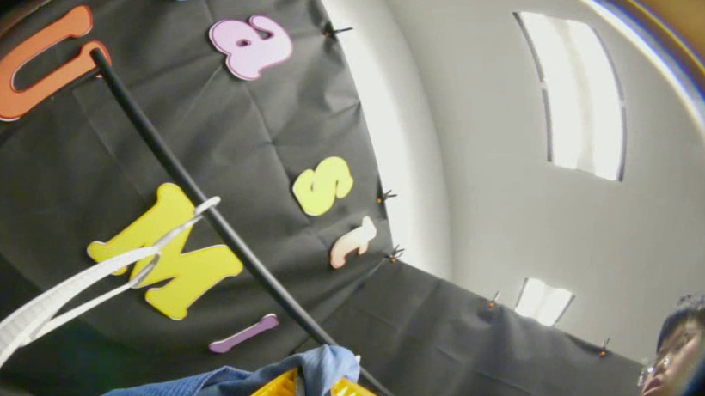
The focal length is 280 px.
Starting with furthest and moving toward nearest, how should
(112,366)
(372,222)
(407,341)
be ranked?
(372,222)
(407,341)
(112,366)

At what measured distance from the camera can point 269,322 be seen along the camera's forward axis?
2.613 feet

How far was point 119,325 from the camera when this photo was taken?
415mm

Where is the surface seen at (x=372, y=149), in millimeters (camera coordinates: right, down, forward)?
(77, -204, 1009)

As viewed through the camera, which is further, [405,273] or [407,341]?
[405,273]

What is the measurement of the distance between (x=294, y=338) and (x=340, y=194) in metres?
0.643

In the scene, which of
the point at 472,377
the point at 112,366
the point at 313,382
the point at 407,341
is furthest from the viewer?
the point at 407,341

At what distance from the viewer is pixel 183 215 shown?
55.7 centimetres

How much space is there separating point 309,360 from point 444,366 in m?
0.823

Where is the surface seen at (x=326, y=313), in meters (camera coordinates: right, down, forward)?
(-0.096, 0.518, 0.994)

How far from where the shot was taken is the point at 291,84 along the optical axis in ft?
2.279

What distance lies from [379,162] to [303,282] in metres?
0.752

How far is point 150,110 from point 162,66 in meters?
0.118

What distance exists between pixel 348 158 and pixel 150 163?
61.8 centimetres

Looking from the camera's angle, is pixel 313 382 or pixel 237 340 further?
pixel 237 340

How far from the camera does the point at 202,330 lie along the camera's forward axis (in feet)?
1.994

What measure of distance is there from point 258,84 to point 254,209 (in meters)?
0.381

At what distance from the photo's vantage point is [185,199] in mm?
554

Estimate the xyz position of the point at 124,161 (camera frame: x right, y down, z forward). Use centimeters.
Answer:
(-46.7, -11.6, 43.0)

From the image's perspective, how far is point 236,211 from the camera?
66.9cm

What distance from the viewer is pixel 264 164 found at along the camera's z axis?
2.312 ft

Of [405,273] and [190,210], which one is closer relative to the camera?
[190,210]

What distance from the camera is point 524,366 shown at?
584 mm
